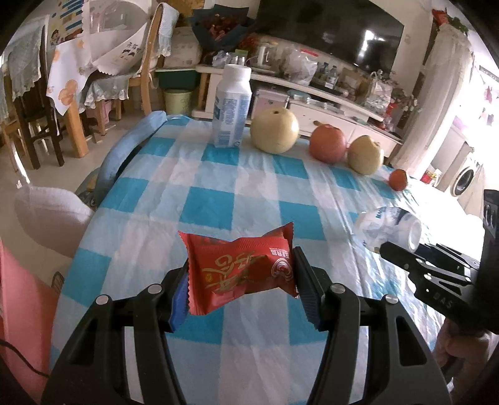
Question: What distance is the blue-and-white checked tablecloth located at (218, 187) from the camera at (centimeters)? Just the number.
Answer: 23.7

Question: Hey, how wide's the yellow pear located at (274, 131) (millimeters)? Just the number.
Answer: 81

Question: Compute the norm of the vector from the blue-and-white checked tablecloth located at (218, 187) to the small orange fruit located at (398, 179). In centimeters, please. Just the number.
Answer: 38.6

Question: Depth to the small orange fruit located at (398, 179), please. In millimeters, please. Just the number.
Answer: 325

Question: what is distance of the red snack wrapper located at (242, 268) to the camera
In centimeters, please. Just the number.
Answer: 9.3

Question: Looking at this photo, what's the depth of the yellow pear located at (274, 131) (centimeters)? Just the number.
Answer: 28.0

